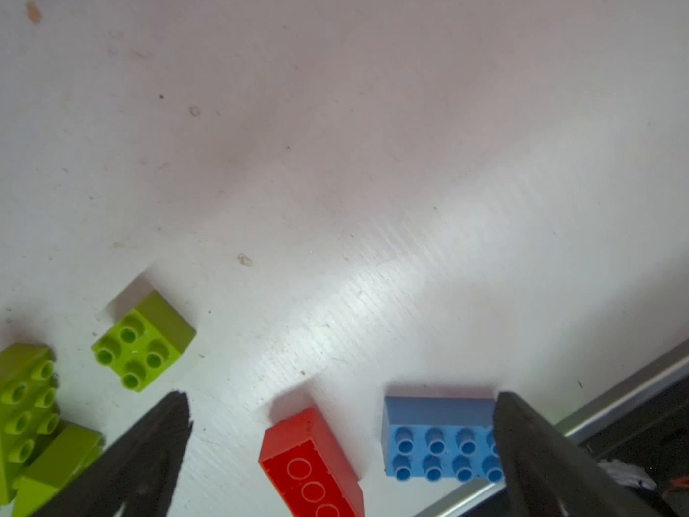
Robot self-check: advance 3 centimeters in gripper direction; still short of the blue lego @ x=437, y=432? yes
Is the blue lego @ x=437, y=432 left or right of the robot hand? right
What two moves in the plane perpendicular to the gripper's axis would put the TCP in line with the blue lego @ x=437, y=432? 5.3 centimeters right and 8.1 centimeters down
